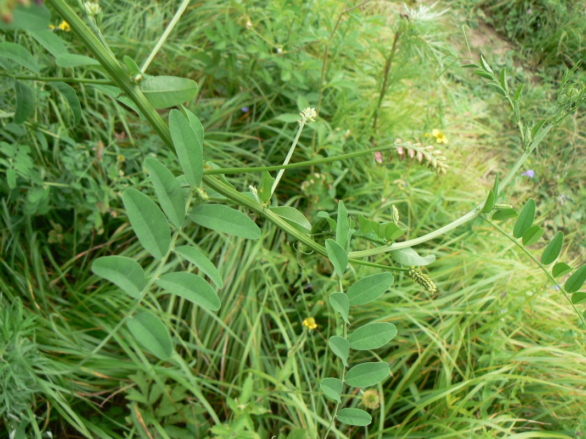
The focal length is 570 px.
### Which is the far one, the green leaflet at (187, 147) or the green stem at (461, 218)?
The green stem sits farther back.

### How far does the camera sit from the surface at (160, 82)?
22.9 centimetres, roughly.

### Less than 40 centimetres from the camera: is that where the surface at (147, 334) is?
yep

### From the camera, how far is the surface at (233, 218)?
About 25.2 centimetres from the camera.

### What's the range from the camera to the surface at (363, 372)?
The depth is 28.9 centimetres.

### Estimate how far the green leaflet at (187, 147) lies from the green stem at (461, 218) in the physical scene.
About 13.8 centimetres.

